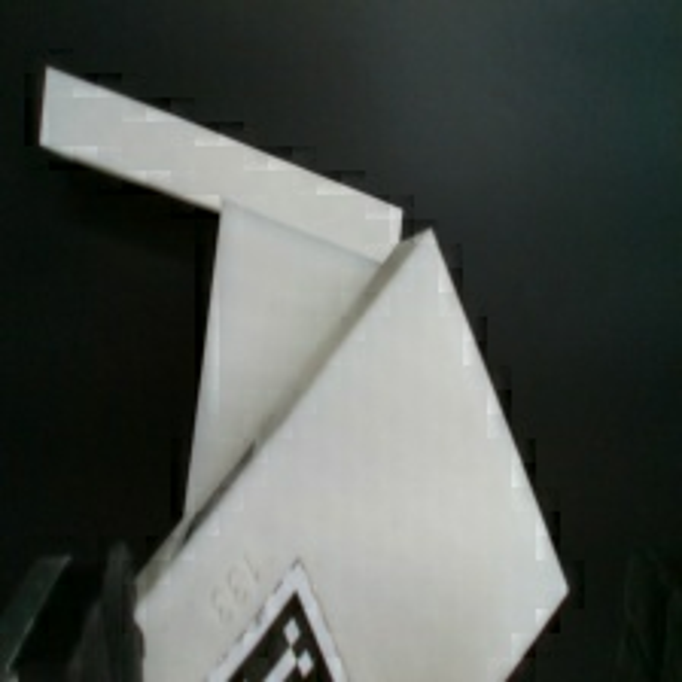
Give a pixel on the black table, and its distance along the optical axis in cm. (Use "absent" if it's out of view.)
(519,123), 28.9 cm
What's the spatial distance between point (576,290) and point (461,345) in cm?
Looks like 22.7 cm.
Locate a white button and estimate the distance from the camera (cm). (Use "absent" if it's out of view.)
absent
